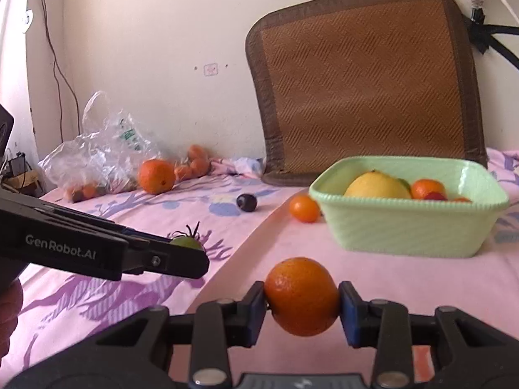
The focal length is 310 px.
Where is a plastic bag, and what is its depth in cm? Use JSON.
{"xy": [100, 148], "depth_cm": 55.8}
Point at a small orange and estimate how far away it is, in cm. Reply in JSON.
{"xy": [302, 295], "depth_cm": 11.9}
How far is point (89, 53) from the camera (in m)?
0.646
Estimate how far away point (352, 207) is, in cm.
23.9
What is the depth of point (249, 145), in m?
0.611
